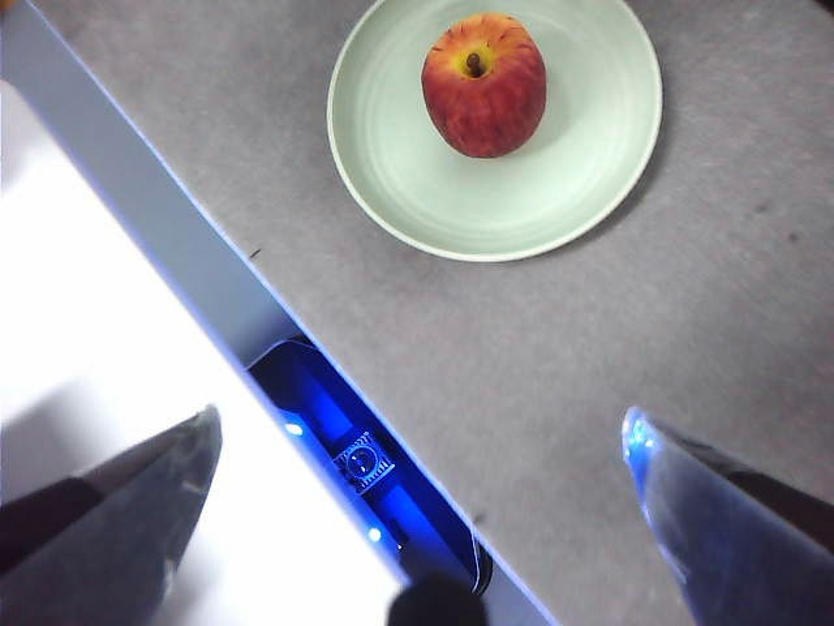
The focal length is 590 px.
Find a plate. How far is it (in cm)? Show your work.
Pixel: (574, 171)
Opposite edges: (327, 131), (660, 131)
Span in pixels = 660 - 327 = 333 px
True span ~ 20.1 cm
Depth = focal length * true span / span in pixels = 590 * 20.1 / 333 = 35.6 cm
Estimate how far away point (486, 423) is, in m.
0.353
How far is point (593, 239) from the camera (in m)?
0.364
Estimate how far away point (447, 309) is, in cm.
36.7
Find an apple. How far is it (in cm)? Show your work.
Pixel: (482, 86)
Opposite edges: (429, 114), (541, 58)
Span in pixels = sqrt((541 - 429)**2 + (114 - 58)**2) = 125 px
True span ~ 6.6 cm
Depth = focal length * true span / span in pixels = 590 * 6.6 / 125 = 31.2 cm
